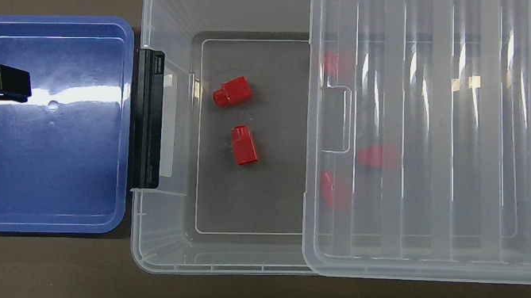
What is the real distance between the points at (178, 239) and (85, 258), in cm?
14.9
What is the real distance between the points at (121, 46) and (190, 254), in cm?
34.3
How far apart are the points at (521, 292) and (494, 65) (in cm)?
36.9
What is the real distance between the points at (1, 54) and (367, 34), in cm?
58.5
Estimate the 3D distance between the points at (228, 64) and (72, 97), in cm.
24.9
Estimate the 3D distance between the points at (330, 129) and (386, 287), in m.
0.268
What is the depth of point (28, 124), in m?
0.850
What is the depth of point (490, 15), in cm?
69.8
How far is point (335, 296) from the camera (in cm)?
83.0
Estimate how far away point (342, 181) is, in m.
0.676
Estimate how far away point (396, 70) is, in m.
0.691
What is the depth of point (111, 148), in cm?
84.5
